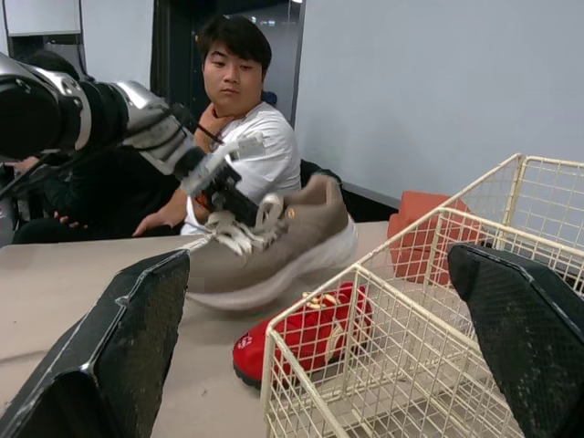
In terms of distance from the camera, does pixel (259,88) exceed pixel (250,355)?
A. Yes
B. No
A
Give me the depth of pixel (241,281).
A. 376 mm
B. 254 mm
A
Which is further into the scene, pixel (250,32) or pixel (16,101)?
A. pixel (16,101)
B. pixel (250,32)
B
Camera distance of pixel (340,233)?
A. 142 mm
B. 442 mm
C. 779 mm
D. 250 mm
B
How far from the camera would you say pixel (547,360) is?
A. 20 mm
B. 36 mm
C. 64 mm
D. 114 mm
C
